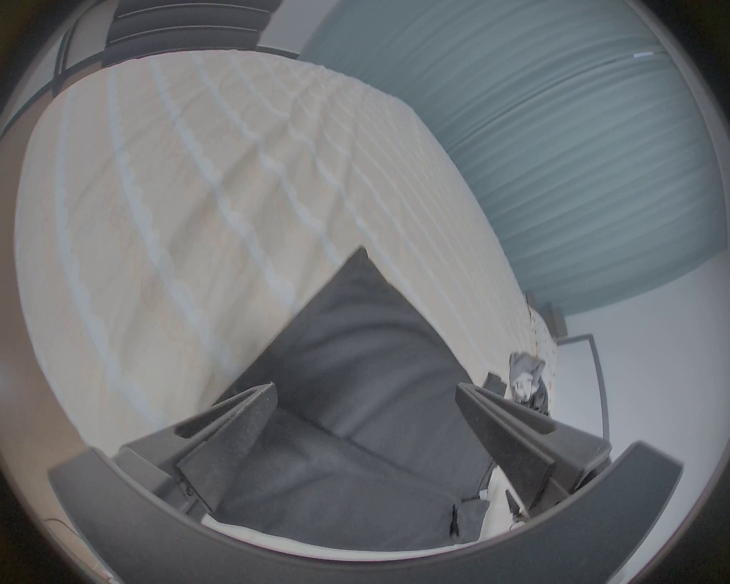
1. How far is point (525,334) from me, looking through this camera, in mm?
862 mm
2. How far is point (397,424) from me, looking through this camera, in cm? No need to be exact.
21 cm
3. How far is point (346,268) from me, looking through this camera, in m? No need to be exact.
0.23 m
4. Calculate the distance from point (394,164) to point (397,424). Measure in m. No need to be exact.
0.50 m
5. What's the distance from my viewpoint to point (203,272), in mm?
133 mm
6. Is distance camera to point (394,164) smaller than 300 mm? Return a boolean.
False
